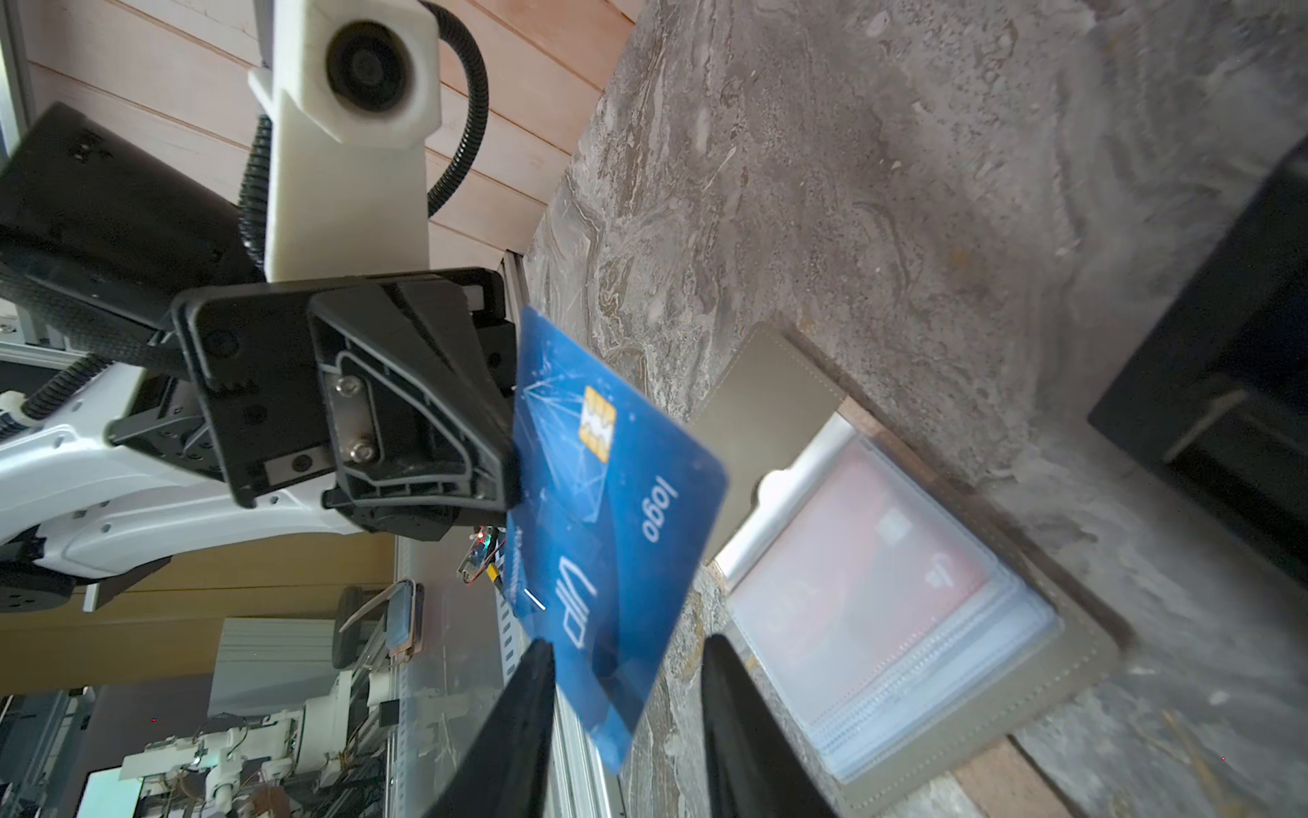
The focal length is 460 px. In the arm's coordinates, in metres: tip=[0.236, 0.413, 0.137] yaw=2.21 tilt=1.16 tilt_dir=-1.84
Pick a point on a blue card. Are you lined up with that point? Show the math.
Blue card: pixel (615, 496)
Where the gripper would land if it went straight down: (618, 663)
Error right in the image: about 0.021 m
Error up in the image: about 0.028 m
Image right, in the arm's axes = (cos(yaw), sin(yaw)) = (cos(2.21), sin(2.21)) = (-0.597, 0.803)
Image up, in the arm's axes = (-sin(yaw), cos(yaw)) = (-0.803, -0.597)
Move = error right * image right + error up * image up = 0.021 * (-0.597, 0.803) + 0.028 * (-0.803, -0.597) = (-0.035, 0.000) m
Goal = tip + move = (0.236, 0.413) + (-0.035, 0.000) = (0.201, 0.413) m
Length of the move = sqrt((-0.035)^2 + 0.000^2) = 0.035 m
Lined up (within 0.02 m)? 0.035 >= 0.02, so no
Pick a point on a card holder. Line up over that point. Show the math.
Card holder: pixel (920, 602)
Where the gripper would land if it went straight down: (618, 663)
Error right in the image: about 0.015 m
Error up in the image: about 0.008 m
Image right, in the arm's axes = (cos(yaw), sin(yaw)) = (cos(2.21), sin(2.21)) = (-0.597, 0.803)
Image up, in the arm's axes = (-sin(yaw), cos(yaw)) = (-0.803, -0.597)
Move = error right * image right + error up * image up = 0.015 * (-0.597, 0.803) + 0.008 * (-0.803, -0.597) = (-0.015, 0.007) m
Goal = tip + move = (0.236, 0.413) + (-0.015, 0.007) = (0.221, 0.420) m
Length of the move = sqrt((-0.015)^2 + 0.007^2) = 0.017 m
Lined up before moving (within 0.02 m)? 0.017 < 0.02, so yes
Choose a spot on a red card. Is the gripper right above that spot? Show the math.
Red card: pixel (870, 559)
Where the gripper would land if it went straight down: (618, 663)
Error right in the image: about 0.001 m
Error up in the image: about 0.020 m
Image right, in the arm's axes = (cos(yaw), sin(yaw)) = (cos(2.21), sin(2.21)) = (-0.597, 0.803)
Image up, in the arm's axes = (-sin(yaw), cos(yaw)) = (-0.803, -0.597)
Move = error right * image right + error up * image up = 0.001 * (-0.597, 0.803) + 0.020 * (-0.803, -0.597) = (-0.017, -0.011) m
Goal = tip + move = (0.236, 0.413) + (-0.017, -0.011) = (0.219, 0.402) m
Length of the move = sqrt((-0.017)^2 + (-0.011)^2) = 0.02025 m
Lined up (within 0.02 m)? 0.02025 >= 0.02, so no
